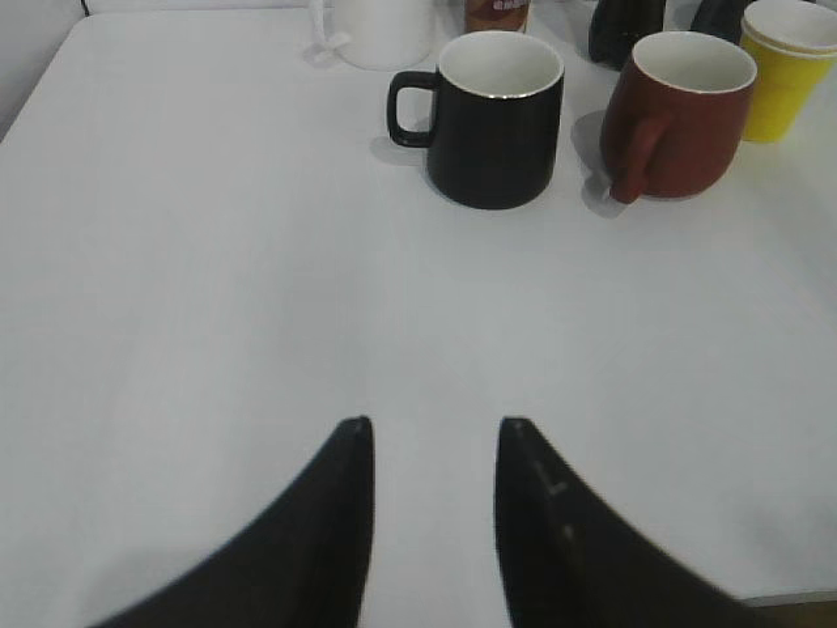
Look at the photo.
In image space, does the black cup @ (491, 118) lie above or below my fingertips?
above

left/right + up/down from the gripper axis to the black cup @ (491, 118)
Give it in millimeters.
39 to the right, 34 up

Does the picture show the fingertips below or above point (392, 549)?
above

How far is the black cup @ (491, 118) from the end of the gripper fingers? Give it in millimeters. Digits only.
303

